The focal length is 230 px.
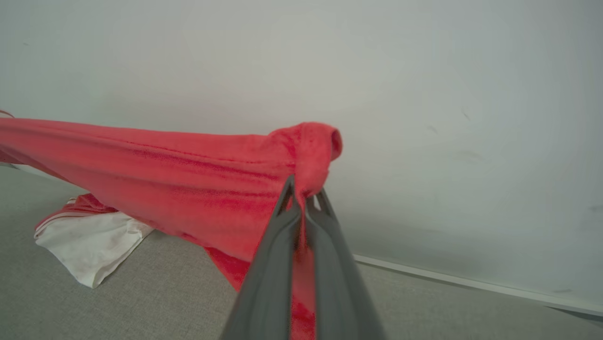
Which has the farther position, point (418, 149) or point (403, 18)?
point (418, 149)

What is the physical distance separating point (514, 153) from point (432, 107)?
124 mm

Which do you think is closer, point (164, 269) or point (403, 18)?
point (403, 18)

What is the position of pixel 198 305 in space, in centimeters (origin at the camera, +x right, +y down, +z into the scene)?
(-10.2, 13.9, 22.6)

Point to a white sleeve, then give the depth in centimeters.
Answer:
(90, 245), 27.0 centimeters

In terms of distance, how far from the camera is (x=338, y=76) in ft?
0.807

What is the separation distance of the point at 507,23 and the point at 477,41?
0.025 meters

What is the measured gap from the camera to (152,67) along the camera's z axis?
0.280 metres

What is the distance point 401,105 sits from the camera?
25.5cm

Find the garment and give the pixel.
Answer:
(178, 178)

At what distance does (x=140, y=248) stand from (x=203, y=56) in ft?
0.796

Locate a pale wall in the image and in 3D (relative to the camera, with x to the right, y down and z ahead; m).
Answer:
(424,94), at (0.132, -0.077, 0.242)

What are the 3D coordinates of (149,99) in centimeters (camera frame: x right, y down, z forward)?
(-21.2, -9.6, 31.7)

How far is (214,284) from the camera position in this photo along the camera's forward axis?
244 mm

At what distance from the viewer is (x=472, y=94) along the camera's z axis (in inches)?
9.10

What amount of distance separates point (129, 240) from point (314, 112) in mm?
283

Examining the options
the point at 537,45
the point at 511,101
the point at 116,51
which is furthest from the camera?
the point at 116,51

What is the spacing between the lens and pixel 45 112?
38.5 cm

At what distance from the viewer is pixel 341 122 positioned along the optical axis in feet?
0.930

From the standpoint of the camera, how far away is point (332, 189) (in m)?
0.375
